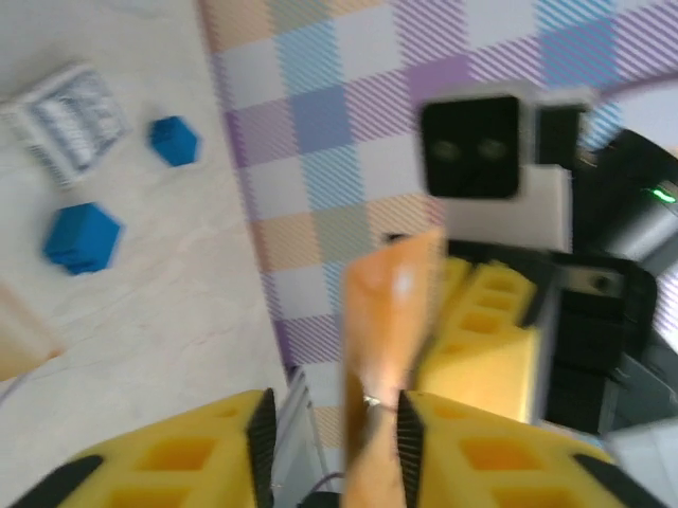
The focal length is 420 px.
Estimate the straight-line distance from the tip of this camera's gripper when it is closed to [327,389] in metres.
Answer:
0.680

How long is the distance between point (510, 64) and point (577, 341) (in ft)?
1.706

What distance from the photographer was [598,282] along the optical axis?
0.515 ft

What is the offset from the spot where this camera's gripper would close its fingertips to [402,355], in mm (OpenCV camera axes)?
(16, -10, 11)

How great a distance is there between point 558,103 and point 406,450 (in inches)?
5.03

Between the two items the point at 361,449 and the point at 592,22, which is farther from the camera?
the point at 592,22

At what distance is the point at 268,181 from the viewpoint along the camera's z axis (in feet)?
2.191

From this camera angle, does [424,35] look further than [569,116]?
Yes

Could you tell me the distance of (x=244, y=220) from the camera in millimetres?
596

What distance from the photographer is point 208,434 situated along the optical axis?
69 mm

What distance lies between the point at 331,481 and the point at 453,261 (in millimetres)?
736

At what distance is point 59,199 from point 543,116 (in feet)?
1.047

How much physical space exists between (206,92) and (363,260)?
1.749ft

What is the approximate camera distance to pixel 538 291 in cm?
13.1

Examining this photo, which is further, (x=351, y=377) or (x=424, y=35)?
(x=424, y=35)

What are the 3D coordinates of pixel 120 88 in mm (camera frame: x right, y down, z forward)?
(-198, -156, 385)

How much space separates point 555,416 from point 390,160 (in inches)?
19.97

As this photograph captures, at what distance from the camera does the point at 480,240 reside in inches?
6.98

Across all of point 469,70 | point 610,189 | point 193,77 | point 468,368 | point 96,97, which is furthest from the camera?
point 469,70

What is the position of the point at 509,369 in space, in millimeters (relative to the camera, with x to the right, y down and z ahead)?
(48, 32, 114)

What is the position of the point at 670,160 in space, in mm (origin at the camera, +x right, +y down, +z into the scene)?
(160, -45, 196)

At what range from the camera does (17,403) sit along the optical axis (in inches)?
10.04

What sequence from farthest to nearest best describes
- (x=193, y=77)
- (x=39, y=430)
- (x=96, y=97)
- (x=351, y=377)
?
(x=193, y=77), (x=96, y=97), (x=39, y=430), (x=351, y=377)

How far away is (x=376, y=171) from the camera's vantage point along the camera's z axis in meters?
0.632

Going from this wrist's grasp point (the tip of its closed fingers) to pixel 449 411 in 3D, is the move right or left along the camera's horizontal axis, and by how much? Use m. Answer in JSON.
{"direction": "right", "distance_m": 0.021}

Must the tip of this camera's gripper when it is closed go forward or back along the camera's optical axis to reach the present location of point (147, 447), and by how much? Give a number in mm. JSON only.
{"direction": "back", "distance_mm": 27}

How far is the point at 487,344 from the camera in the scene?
0.370 ft
